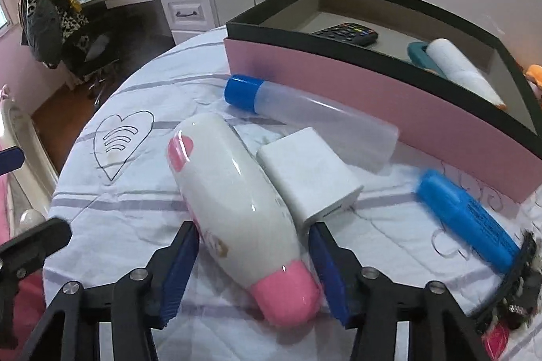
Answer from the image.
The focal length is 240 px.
Prompt: Is the white bottle located at [240, 215]'s width under 0.02 meters?
Response: No

Prompt: Check which of the black remote and the white bottle located at [240, 215] is farther from the camera.
Response: The black remote

Prompt: Range to the blue cylinder?
Response: About 0.107 meters

Prompt: Roughly how far is the white bottle located at [240, 215] from the blue cylinder located at [449, 201] in the actual scene?
Response: About 0.121 meters

